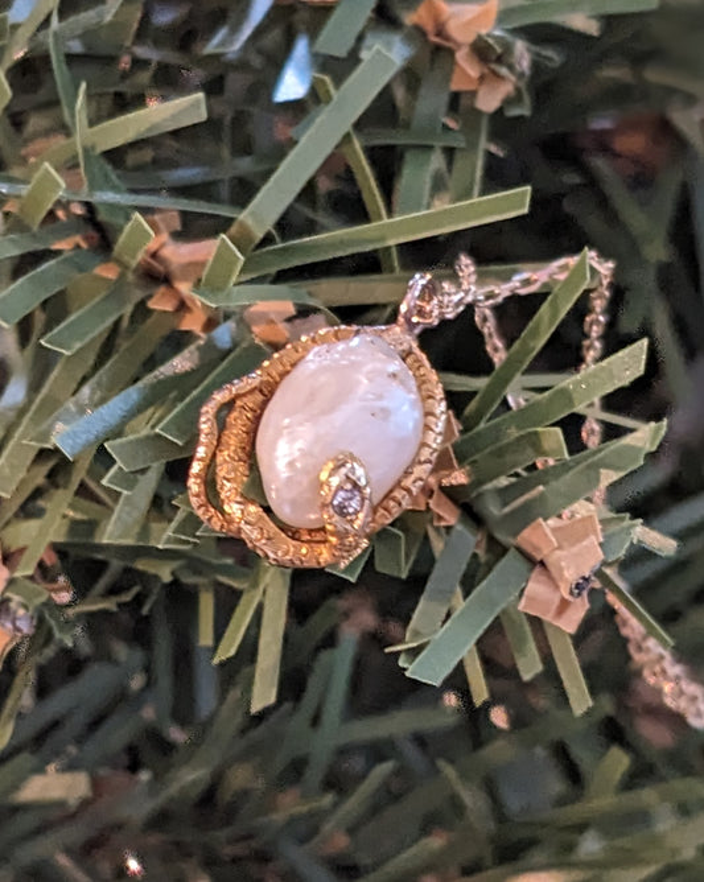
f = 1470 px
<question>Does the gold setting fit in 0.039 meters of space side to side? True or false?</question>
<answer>True.</answer>
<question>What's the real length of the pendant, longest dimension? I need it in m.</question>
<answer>0.028 meters.</answer>
